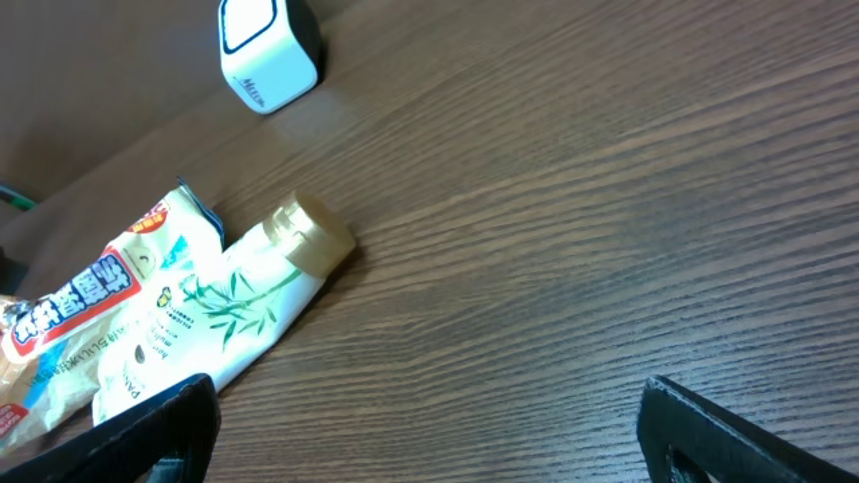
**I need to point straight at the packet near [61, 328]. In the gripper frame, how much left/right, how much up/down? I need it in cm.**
25.5 centimetres to the left; 10.9 centimetres down

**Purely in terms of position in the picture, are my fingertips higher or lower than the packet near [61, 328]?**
Lower

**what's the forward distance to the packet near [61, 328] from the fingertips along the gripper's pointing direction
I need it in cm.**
Around 17.3 centimetres

